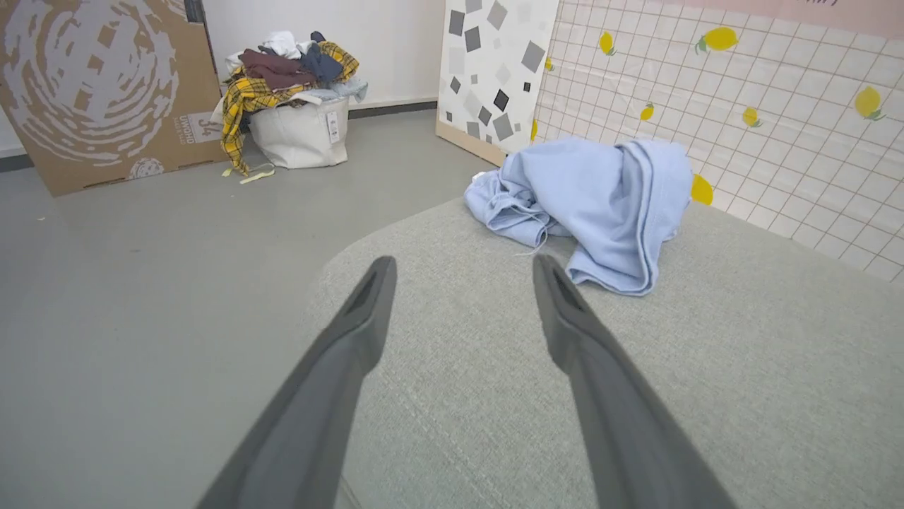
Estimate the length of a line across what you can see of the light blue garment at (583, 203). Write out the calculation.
Actual size ≈ 20.2 cm
Edge pixels: (476, 179), (678, 225)
Apparent size = √((678 − 476)² + (225 − 179)²) = 207 px
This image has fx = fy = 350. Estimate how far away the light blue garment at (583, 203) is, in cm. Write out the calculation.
Distance from the camera = focal length × actual size ÷ apparent size = 350 × 20.2 ÷ 207 = 34.2 cm
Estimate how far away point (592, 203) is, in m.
0.320
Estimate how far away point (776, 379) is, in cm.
23.0
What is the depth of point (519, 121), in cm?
120.9
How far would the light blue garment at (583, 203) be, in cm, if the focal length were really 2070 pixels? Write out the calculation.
Distance from the camera = focal length × actual size ÷ apparent size = 2070 × 20.2 ÷ 207 = 202.0 cm
